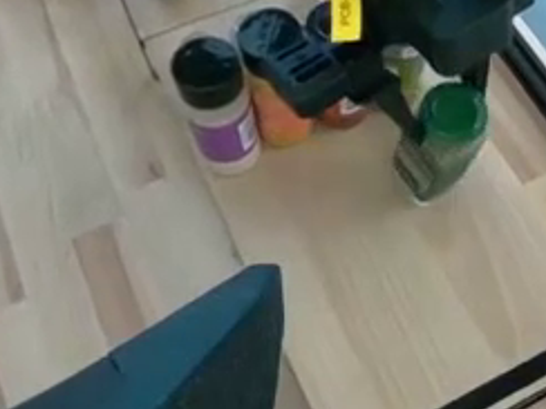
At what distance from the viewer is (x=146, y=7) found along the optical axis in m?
0.72

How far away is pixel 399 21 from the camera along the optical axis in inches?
15.01

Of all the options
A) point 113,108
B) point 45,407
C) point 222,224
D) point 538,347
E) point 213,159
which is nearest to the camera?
point 45,407

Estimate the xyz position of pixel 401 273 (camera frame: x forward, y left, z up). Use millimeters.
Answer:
(519, -94, -50)

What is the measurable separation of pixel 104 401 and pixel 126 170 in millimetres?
578

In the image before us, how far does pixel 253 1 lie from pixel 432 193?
29.3 cm

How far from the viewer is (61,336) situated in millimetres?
577

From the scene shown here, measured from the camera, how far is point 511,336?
49.1cm

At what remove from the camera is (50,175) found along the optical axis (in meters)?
0.64

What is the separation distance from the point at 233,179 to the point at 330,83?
175 mm

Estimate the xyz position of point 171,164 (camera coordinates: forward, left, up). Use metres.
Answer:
(0.635, 0.083, 0.035)

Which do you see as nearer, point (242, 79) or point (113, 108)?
point (242, 79)

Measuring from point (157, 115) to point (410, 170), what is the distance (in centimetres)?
24.8

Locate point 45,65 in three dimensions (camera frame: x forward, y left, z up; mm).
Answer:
(696, 202, 127)

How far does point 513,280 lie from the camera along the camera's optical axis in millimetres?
510

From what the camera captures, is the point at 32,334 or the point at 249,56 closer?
the point at 249,56

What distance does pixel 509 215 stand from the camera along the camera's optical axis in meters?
0.53

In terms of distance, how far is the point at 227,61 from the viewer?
481mm

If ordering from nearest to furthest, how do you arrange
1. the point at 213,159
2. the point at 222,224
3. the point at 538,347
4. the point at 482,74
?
the point at 482,74, the point at 538,347, the point at 213,159, the point at 222,224

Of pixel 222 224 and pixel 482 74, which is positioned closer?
pixel 482 74

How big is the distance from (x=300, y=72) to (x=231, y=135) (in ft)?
0.36

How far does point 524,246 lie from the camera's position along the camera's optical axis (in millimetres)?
521

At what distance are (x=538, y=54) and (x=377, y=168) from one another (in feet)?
0.68
